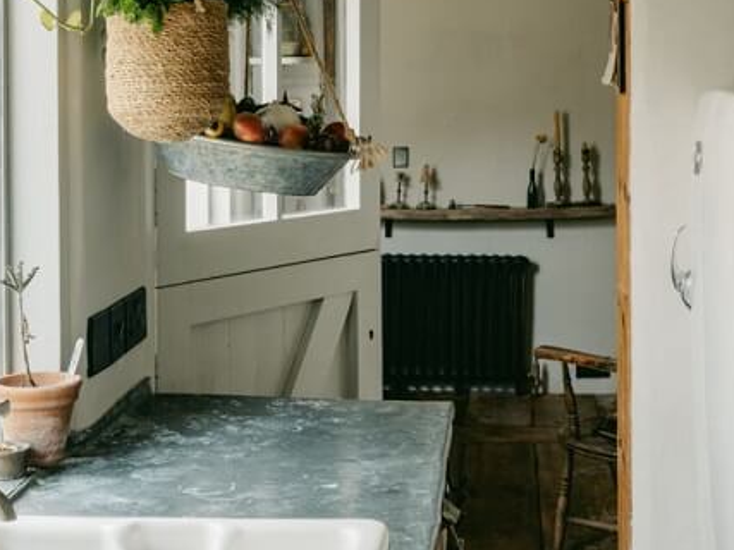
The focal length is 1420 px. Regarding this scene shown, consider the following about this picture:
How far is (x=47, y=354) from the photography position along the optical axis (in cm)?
278

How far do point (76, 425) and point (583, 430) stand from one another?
4.01 m

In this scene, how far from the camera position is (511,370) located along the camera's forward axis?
7.08 meters

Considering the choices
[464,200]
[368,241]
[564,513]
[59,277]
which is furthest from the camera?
[464,200]

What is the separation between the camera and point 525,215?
22.9ft

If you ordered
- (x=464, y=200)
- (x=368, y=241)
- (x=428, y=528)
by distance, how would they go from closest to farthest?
(x=428, y=528)
(x=368, y=241)
(x=464, y=200)

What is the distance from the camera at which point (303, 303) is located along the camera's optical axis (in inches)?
152

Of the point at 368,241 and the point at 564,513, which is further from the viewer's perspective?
the point at 564,513

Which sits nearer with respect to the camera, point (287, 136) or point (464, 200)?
point (287, 136)

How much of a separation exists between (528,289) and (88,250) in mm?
4348

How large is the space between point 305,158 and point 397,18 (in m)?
4.77

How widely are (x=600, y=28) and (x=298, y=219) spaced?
12.5 feet

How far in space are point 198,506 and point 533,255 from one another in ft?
15.9

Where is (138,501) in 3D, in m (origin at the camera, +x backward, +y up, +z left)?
(-2.47, -0.38, 0.39)

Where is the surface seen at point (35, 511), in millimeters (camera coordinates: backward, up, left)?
(-2402, -387, 548)

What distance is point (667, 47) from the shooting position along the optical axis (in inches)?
169

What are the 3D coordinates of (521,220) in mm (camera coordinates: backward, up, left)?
(-7010, 272, -763)

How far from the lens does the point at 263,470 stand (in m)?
2.69

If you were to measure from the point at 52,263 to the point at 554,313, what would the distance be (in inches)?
183

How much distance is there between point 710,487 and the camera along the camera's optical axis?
13.5ft

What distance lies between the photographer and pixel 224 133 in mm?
2532

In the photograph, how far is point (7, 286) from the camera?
2.67 metres

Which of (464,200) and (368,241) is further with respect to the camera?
(464,200)
